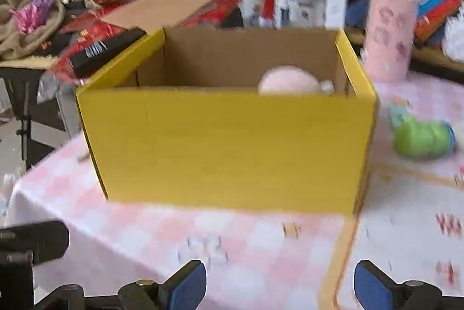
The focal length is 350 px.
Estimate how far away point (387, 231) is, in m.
0.302
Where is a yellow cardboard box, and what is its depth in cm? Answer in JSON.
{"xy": [234, 151], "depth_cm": 27.1}
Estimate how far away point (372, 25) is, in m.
0.534
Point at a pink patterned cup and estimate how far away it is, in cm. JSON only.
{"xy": [389, 38], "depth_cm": 52.8}
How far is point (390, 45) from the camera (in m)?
0.535
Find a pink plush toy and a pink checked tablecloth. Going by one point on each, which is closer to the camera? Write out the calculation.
Pink plush toy: pixel (288, 82), depth ≈ 37.3 cm
Pink checked tablecloth: pixel (254, 248), depth ≈ 28.2 cm
Comparison: 28.2 < 37.3
Closer: pink checked tablecloth
